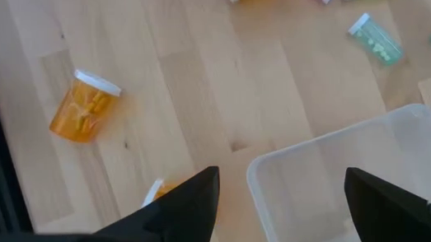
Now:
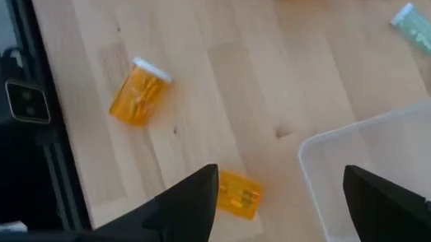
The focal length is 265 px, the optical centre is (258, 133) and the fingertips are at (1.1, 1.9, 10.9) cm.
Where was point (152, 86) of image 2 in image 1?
[98, 100]
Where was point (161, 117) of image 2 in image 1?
[110, 131]
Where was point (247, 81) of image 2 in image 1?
[202, 93]
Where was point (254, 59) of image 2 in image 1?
[208, 70]
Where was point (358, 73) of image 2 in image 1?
[316, 85]
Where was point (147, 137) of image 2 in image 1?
[95, 152]
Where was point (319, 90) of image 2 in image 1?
[276, 102]
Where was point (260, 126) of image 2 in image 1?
[215, 139]
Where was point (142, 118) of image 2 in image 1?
[88, 133]
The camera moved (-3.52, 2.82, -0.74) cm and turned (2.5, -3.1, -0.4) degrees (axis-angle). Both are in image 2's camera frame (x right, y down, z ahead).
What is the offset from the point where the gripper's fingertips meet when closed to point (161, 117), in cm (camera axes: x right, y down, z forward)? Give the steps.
In image 1: (110, 131)
Lens distortion: small
Without the rotation = (110, 131) rotated by (-2.5, 3.1, 0.4) degrees = (128, 142)
Shift in x = 128 - 161 = -33 px
Pixels from centre = 128 - 258 = -130 px
Depth = (focal length * move right - pixels from centre * move ahead) / shift = (265 * (-3.52) - (-130) * (-0.74)) / (-33) = (-932.8 - 96.2) / (-33) = -1029 / (-33) = 31.2 cm
Right of the camera = (x - centre x) * depth / focal length = (161 - 258) * 31.2 / 265 = -11.4 cm
Down from the camera = (y - centre y) * depth / focal length = (117 - 133) * 31.2 / 265 = -1.9 cm
From the fingertips = (right, down, depth) - fingertips = (-11.4, -1.9, 31.2) - (1.1, 1.9, 10.9) = (-12.5, -3.8, 20.3) cm
Would closing now pinch that exact spot? no
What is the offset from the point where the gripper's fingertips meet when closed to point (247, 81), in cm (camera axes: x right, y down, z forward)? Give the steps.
In image 1: (202, 93)
Lens distortion: small
Without the rotation = (202, 93) rotated by (-2.5, 3.1, 0.4) degrees = (217, 105)
Shift in x = 217 - 247 = -30 px
Pixels from centre = 217 - 258 = -41 px
Depth = (focal length * move right - pixels from centre * move ahead) / shift = (265 * (-3.52) - (-41) * (-0.74)) / (-30) = (-932.8 - 30.34) / (-30) = -963.14 / (-30) = 32.1 cm
Right of the camera = (x - centre x) * depth / focal length = (247 - 258) * 32.1 / 265 = -1.3 cm
Down from the camera = (y - centre y) * depth / focal length = (81 - 133) * 32.1 / 265 = -6.3 cm
From the fingertips = (right, down, depth) - fingertips = (-1.3, -6.3, 32.1) - (1.1, 1.9, 10.9) = (-2.4, -8.2, 21.2) cm
Would closing now pinch that exact spot? no
